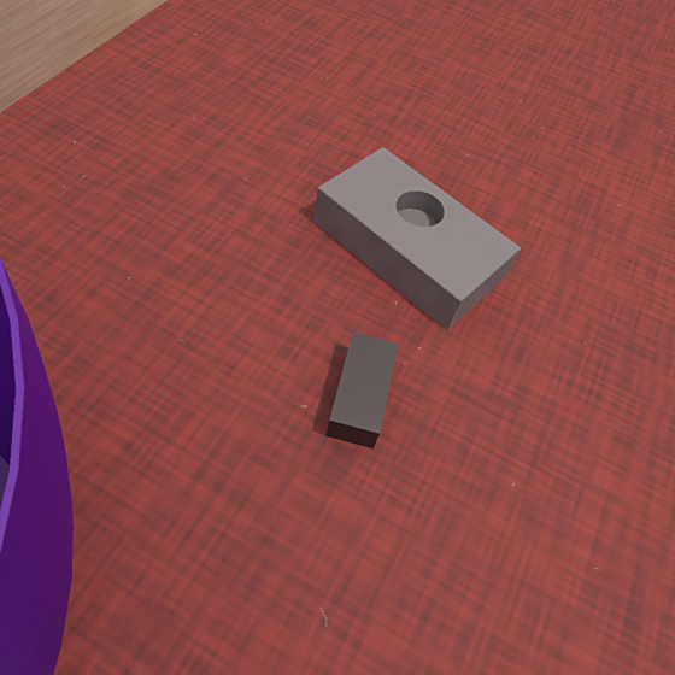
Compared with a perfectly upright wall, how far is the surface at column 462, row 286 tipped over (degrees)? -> 90°
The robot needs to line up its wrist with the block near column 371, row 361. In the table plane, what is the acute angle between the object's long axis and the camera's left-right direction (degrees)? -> 77°
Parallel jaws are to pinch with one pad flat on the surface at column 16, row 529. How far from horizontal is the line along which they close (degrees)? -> 2°
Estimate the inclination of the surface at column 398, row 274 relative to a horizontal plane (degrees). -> 90°
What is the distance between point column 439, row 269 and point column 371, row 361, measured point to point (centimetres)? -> 6 centimeters
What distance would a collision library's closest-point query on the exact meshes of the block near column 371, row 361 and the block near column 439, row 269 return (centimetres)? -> 3 centimeters
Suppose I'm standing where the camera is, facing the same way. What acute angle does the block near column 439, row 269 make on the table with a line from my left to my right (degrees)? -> 44°
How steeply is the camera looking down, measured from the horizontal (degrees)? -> 56°
